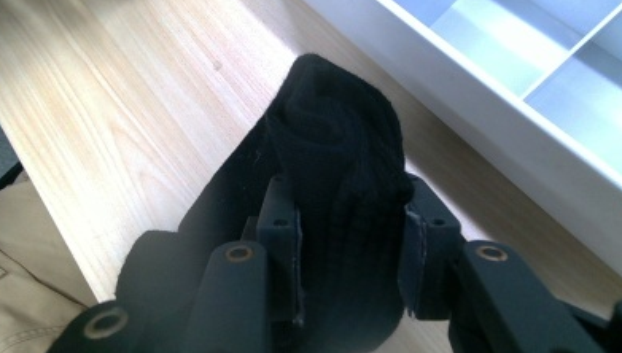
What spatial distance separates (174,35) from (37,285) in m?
0.279

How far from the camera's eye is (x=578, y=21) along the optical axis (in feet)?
0.517

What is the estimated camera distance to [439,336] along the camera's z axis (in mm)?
161

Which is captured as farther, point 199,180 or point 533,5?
point 199,180

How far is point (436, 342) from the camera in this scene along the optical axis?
16.1 cm

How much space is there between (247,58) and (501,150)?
0.487ft

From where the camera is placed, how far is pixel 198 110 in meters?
0.213

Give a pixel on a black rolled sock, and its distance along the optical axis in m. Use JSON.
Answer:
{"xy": [334, 139], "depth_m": 0.089}

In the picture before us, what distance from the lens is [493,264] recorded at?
0.065 m

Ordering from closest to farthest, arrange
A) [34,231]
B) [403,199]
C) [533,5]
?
[403,199] → [533,5] → [34,231]

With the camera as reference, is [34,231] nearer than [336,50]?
No

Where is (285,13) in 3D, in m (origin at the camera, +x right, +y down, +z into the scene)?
(-0.015, -0.097, 0.205)

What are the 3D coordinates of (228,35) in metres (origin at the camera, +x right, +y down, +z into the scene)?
(-0.051, -0.087, 0.214)

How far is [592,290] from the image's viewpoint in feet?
0.483

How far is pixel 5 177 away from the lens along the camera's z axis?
0.459 metres

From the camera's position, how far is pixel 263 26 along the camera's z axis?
0.208m

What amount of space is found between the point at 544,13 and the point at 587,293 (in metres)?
0.131

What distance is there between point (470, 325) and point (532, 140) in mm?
62
